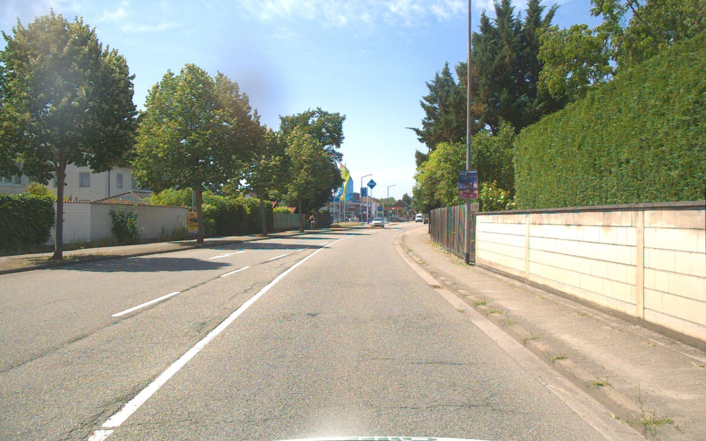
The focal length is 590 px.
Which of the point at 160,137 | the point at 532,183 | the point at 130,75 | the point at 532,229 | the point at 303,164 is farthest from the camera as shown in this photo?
the point at 303,164

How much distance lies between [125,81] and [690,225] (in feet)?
57.5

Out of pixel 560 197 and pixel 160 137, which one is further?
pixel 160 137

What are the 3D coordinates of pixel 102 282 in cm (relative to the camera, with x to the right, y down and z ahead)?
(-578, 140, 1335)

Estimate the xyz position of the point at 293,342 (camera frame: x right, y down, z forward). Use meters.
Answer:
(-0.79, 1.46, 7.24)

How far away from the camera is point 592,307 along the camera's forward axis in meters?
9.43

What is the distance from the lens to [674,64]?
8360 millimetres

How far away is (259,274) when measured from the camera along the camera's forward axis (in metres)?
15.5

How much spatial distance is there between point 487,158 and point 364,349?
17.5m

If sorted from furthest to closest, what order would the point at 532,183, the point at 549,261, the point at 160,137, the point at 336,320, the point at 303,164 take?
the point at 303,164 > the point at 160,137 > the point at 532,183 > the point at 549,261 > the point at 336,320

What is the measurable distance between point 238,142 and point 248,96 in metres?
2.54

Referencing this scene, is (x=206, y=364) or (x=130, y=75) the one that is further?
(x=130, y=75)

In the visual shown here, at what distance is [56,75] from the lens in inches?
668

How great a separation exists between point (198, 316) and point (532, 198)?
9517mm

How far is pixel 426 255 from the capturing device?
76.9 feet

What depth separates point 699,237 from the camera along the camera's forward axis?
6.56 meters

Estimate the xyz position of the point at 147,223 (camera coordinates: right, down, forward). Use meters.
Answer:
(-11.40, 0.35, 32.06)

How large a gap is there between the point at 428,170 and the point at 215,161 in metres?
12.0

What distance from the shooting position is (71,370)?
583cm

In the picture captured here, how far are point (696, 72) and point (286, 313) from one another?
6.66 metres

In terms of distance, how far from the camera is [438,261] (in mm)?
20119

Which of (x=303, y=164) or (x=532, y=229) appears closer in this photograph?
(x=532, y=229)

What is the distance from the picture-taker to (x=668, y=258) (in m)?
7.22
